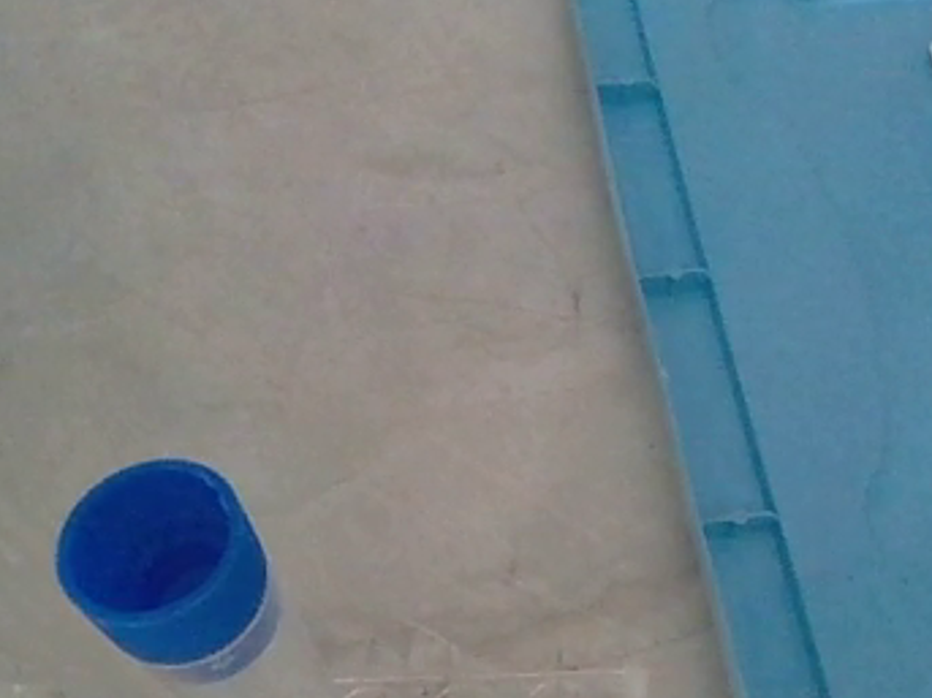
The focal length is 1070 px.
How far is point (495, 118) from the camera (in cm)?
33.4
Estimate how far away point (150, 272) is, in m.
0.303
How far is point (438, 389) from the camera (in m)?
0.287
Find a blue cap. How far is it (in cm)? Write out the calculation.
Pixel: (164, 563)
Edge pixels: (108, 637), (240, 505)
Apparent span = √((240 - 108)² + (637 - 505)²) = 187 px
Actual span ≈ 1.5 cm
Distance from the camera = focal length · actual span / apparent span = 1070 · 1.5 / 187 = 8.6 cm
